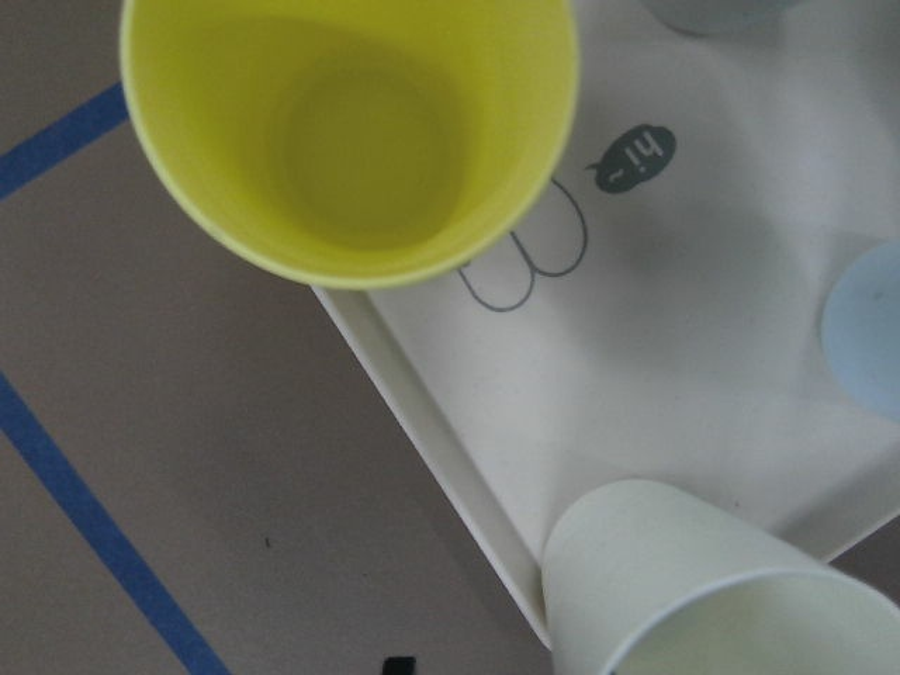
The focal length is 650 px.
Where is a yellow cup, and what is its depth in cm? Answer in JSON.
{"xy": [355, 144], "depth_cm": 19.0}
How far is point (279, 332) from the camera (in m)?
0.197
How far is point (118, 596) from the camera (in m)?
0.199
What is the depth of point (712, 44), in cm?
20.1
